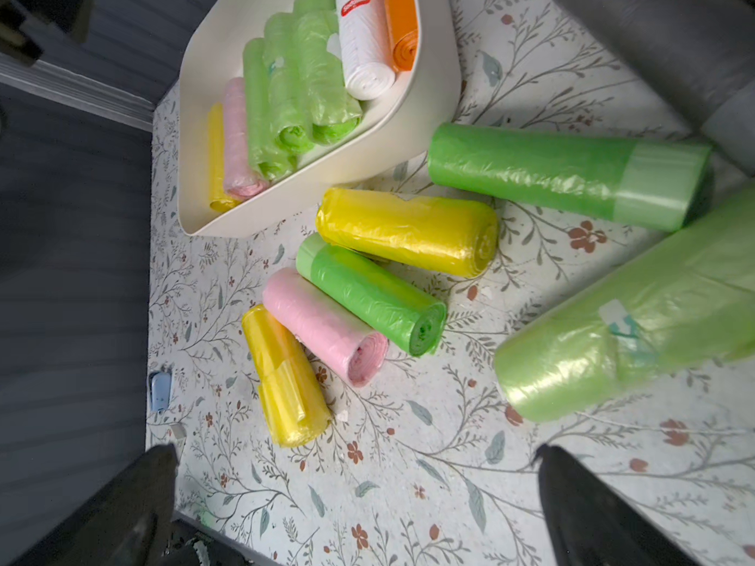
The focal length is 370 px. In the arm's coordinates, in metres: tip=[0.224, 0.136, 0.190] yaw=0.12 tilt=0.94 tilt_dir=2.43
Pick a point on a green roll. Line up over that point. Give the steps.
Green roll: at (748, 272)
Going straight down, the gripper lands at: (536, 399)
Offset right in the image ≈ 0.083 m
Offset up in the image ≈ 0.055 m
Image right, in the arm's axes = (cos(yaw), sin(yaw)) = (cos(0.12), sin(0.12)) = (0.993, 0.120)
Image up, in the arm's axes = (-sin(yaw), cos(yaw)) = (-0.120, 0.993)
Move = offset right · image right + offset up · image up = 0.083 · (0.993, 0.120) + 0.055 · (-0.120, 0.993) = (0.076, 0.065) m
Target = tip + move = (0.224, 0.136) + (0.076, 0.065) = (0.300, 0.201) m
Length of the move = √(0.076² + 0.065²) = 0.100 m
Lined up already (within 0.02 m)? 0.100 ≥ 0.02, so no
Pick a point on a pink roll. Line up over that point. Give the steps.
Pink roll: at (323, 325)
Going straight down, the gripper lands at: (536, 399)
Offset right in the image ≈ -0.168 m
Offset up in the image ≈ 0.035 m
Image right, in the arm's axes = (cos(yaw), sin(yaw)) = (cos(0.12), sin(0.12)) = (0.993, 0.120)
Image up, in the arm's axes = (-sin(yaw), cos(yaw)) = (-0.120, 0.993)
Move = offset right · image right + offset up · image up = -0.168 · (0.993, 0.120) + 0.035 · (-0.120, 0.993) = (-0.171, 0.015) m
Target = tip + move = (0.224, 0.136) + (-0.171, 0.015) = (0.053, 0.151) m
Length of the move = √((-0.171)² + 0.015²) = 0.172 m
Lined up already (within 0.02 m)? 0.172 ≥ 0.02, so no
